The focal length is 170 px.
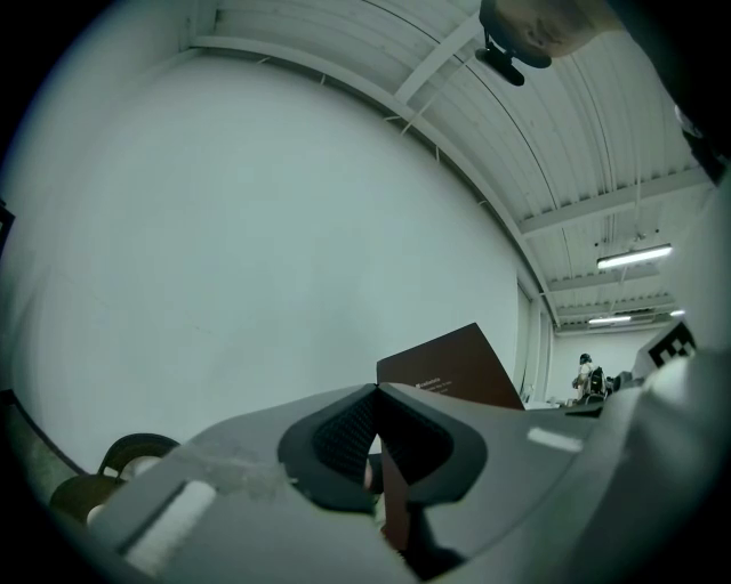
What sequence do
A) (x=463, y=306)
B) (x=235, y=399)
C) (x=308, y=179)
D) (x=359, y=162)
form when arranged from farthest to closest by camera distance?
(x=463, y=306) > (x=359, y=162) > (x=308, y=179) > (x=235, y=399)

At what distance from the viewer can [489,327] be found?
1.18 meters

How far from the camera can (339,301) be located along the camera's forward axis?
610 millimetres

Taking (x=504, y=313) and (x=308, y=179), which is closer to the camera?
(x=308, y=179)

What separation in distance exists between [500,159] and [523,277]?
1866mm

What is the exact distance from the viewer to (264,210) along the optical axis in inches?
20.09

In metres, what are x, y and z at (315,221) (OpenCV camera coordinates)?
(-0.218, -0.287, 0.604)

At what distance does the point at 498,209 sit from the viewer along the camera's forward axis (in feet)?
4.70

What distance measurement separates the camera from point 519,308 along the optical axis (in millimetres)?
2169

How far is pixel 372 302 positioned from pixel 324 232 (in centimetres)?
33.1

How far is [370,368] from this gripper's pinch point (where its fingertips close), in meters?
0.56

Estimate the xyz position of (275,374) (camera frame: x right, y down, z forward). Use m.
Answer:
(-0.302, 0.240, 0.466)

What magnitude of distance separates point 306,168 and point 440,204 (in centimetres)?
87.4

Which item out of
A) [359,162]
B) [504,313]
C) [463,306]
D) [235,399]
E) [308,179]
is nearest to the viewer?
[235,399]

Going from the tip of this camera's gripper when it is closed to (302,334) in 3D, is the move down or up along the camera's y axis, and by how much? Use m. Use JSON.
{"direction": "down", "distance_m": 0.068}

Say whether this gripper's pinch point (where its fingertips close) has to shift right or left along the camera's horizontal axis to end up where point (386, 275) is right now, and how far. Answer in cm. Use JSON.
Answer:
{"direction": "right", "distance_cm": 4.9}

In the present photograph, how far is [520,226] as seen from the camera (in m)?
1.61

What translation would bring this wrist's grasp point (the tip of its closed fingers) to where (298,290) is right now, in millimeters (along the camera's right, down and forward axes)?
(-255, -77, 433)

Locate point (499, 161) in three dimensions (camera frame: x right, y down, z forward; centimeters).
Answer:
(114.3, -123.8, 110.9)

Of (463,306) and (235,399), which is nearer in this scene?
(235,399)

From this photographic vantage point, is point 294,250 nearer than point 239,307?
No

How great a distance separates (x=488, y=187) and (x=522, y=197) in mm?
536

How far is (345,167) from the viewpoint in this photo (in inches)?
27.88

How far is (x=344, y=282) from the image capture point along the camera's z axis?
62.9 cm

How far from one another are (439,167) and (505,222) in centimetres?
102.0

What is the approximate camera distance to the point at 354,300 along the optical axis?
0.64 meters

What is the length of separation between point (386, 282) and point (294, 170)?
0.62m
